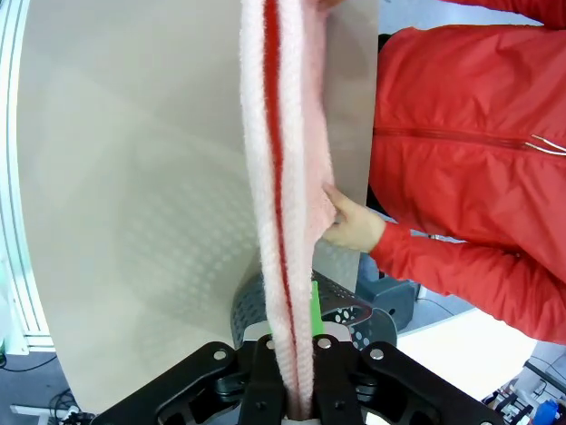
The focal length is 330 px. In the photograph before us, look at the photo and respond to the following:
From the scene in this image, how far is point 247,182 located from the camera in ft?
1.686

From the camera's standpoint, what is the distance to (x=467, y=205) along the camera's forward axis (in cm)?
41.7

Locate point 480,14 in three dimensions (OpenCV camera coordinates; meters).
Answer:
(1.347, -1.369, 1.665)

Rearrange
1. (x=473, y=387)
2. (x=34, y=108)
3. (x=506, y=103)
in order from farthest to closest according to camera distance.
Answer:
(x=473, y=387) > (x=34, y=108) > (x=506, y=103)

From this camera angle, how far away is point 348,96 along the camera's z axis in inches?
21.11

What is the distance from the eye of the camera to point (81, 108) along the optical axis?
1.303ft

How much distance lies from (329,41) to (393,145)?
0.209 meters

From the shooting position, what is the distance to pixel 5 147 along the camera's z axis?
0.465 m

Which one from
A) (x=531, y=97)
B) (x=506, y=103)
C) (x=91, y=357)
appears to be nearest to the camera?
(x=531, y=97)

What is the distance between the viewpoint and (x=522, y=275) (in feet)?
1.269

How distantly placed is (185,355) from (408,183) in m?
0.500

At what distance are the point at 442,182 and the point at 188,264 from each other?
0.416m

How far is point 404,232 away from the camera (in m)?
0.485

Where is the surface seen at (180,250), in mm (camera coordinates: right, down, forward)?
(-162, 59, 503)

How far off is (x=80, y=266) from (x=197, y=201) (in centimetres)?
22.1

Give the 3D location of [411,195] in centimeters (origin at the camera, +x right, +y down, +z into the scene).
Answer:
(21.5, -2.9, 52.2)

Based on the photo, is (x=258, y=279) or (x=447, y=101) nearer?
(x=447, y=101)

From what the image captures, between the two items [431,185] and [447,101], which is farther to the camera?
[431,185]

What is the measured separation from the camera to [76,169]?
416mm

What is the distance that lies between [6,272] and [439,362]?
1.187 metres

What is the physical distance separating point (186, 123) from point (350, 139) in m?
0.278

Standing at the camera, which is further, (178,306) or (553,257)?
(178,306)

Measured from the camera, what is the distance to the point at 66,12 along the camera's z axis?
1.136 feet
